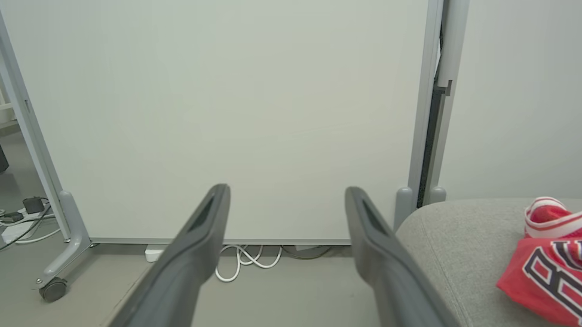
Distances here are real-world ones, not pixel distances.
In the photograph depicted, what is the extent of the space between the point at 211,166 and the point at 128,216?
0.319m

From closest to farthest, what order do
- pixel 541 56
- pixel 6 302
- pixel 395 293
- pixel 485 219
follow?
pixel 395 293
pixel 485 219
pixel 541 56
pixel 6 302

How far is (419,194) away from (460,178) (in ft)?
0.349

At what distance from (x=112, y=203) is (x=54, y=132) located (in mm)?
239

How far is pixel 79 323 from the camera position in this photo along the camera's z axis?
68.0 cm

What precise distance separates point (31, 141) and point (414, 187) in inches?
41.38

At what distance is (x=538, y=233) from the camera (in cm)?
29.6

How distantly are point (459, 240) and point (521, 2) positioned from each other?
0.518 metres

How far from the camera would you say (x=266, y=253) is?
89.9cm

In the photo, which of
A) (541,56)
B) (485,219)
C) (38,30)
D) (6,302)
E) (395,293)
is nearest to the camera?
(395,293)

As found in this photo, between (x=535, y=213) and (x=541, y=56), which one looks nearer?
(x=535, y=213)

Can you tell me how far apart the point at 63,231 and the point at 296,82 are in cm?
98.5

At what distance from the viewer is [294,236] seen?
0.824 m

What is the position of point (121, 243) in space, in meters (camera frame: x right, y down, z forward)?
(-0.586, 0.277, 0.982)

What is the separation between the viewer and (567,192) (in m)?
0.706

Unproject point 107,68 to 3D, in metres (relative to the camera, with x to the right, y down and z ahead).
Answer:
(-0.433, -0.225, 0.690)

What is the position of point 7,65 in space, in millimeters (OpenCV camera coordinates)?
(-708, -245, 707)

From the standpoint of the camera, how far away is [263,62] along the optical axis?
25.93 inches

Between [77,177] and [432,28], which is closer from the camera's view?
[432,28]

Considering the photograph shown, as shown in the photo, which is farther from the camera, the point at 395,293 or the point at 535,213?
the point at 535,213

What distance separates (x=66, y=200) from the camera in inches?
32.75

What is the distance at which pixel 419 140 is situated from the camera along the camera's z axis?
0.696m

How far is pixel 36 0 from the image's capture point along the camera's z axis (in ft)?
2.117
